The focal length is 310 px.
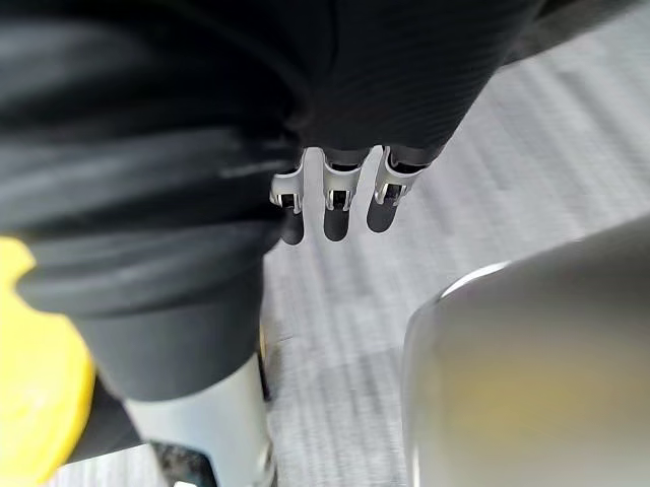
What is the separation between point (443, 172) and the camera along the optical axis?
622 mm

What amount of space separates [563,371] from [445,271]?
401 millimetres

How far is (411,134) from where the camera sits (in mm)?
78

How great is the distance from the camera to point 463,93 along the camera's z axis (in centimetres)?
6.7

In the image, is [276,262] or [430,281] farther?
[276,262]

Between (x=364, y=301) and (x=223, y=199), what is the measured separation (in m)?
0.575

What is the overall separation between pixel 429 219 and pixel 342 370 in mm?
340

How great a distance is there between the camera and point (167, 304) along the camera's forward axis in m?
0.053

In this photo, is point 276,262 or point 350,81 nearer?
point 350,81

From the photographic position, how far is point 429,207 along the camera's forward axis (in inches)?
24.10

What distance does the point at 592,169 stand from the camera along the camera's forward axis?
0.517 m

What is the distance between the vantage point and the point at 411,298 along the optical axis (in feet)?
1.876

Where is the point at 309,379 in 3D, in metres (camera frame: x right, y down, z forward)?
(-0.014, 0.246, 0.602)

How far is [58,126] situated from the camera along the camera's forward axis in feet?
0.130

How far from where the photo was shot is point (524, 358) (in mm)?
187

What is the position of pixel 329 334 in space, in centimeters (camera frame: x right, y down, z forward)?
(2.7, 16.0, 61.5)

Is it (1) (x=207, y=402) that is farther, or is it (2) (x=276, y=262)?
(2) (x=276, y=262)

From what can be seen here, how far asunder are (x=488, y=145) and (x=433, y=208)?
16.2 cm

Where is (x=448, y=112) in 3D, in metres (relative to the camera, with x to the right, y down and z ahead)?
(0.031, -0.034, 0.072)

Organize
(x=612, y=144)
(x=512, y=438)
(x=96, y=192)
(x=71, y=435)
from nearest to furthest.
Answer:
(x=96, y=192) → (x=512, y=438) → (x=71, y=435) → (x=612, y=144)

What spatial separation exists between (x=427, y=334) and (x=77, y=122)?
0.796ft

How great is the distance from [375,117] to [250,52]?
0.034 metres

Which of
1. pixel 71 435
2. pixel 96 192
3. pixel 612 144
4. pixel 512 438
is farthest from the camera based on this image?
pixel 612 144
